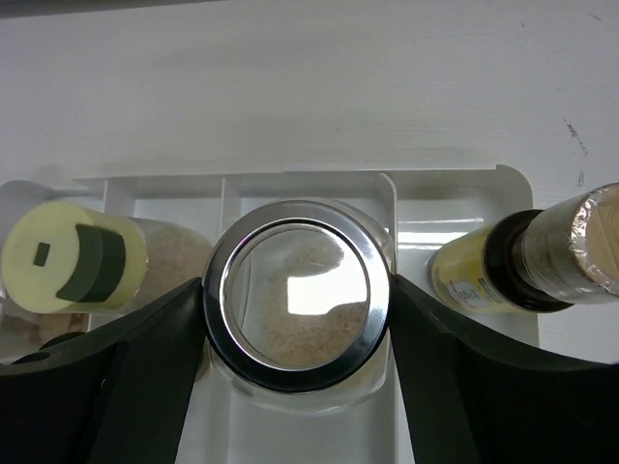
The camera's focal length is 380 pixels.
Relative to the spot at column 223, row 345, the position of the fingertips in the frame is higher.
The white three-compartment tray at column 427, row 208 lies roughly 12.6 cm from the fingertips.
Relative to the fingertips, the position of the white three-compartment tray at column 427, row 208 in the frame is higher.
